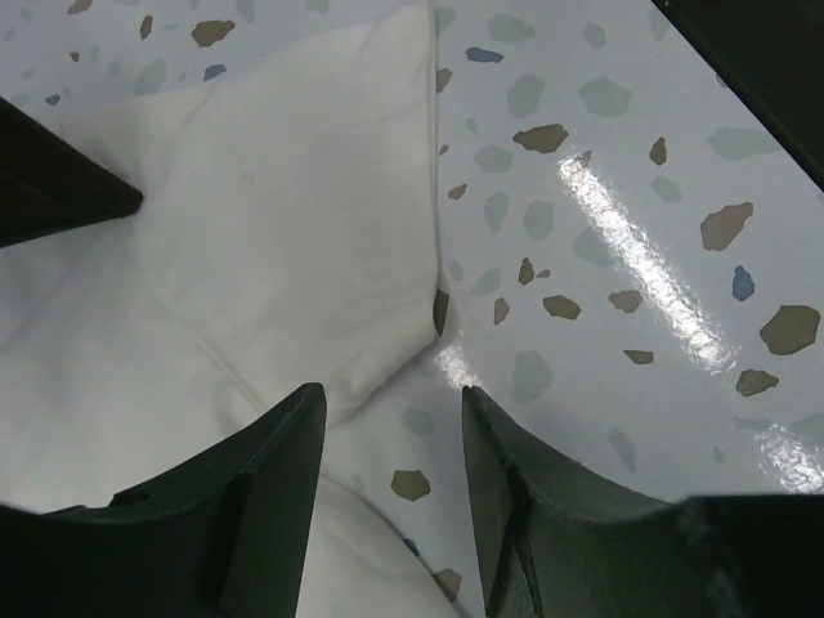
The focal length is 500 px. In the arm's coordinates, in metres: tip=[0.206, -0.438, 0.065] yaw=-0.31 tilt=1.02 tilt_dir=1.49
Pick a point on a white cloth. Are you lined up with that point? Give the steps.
White cloth: pixel (273, 269)
Where the gripper would land if it went straight down: (445, 392)
Gap right in the picture ≈ -0.081 m
Gap up in the picture ≈ 0.055 m
Picture right, in the arm's axes = (cos(yaw), sin(yaw)) = (cos(-0.31), sin(-0.31)) = (0.952, -0.305)
Picture up, in the arm's axes = (-sin(yaw), cos(yaw)) = (0.305, 0.952)
Move = gap right × picture right + gap up × picture up = -0.081 × (0.952, -0.305) + 0.055 × (0.305, 0.952) = (-0.060, 0.077) m
Target = tip + move = (0.206, -0.438) + (-0.060, 0.077) = (0.146, -0.361) m
Distance to move = √((-0.060)² + 0.077²) = 0.098 m
Lined up (within 0.02 m)? 0.098 ≥ 0.02, so no
